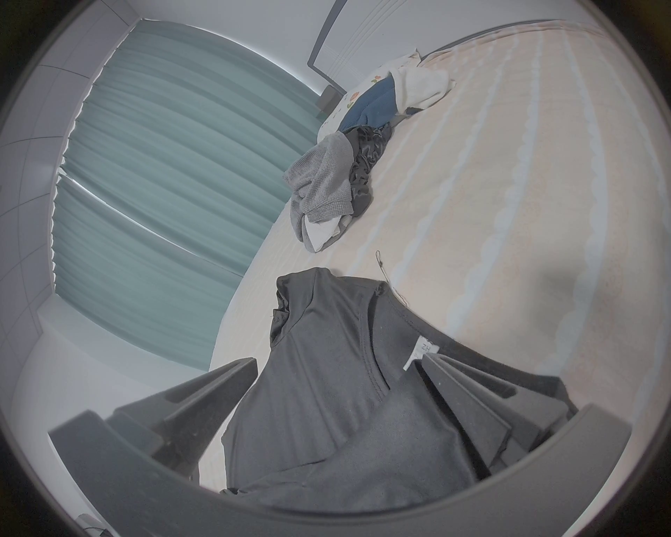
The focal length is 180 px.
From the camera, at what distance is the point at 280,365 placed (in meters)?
0.284

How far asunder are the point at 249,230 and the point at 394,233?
1.462 metres

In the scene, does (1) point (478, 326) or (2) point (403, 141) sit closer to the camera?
(1) point (478, 326)

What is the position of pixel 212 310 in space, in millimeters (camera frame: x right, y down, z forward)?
(-1217, 413, 1567)

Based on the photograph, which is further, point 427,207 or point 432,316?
point 427,207

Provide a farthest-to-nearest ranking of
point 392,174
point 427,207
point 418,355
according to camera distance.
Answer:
point 392,174
point 427,207
point 418,355

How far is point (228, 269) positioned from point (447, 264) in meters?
1.701

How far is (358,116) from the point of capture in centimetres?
34.8

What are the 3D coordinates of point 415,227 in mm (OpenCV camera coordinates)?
(92, -47, 194)

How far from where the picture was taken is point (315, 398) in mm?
184

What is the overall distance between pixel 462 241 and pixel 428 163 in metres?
0.148

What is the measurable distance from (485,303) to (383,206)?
7.81 inches

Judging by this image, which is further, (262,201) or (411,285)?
(262,201)

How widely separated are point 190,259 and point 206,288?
30.8 centimetres

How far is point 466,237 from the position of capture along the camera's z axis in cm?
14.0

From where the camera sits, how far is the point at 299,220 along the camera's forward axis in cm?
40.5

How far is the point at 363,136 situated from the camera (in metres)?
0.342

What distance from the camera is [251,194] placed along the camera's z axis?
1294 mm

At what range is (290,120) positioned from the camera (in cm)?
112.4

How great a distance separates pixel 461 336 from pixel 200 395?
15.7 cm

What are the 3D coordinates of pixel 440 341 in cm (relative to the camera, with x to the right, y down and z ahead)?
(8.1, 5.6, 12.2)

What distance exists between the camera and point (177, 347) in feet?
5.220

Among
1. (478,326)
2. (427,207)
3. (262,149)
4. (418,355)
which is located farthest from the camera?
(262,149)
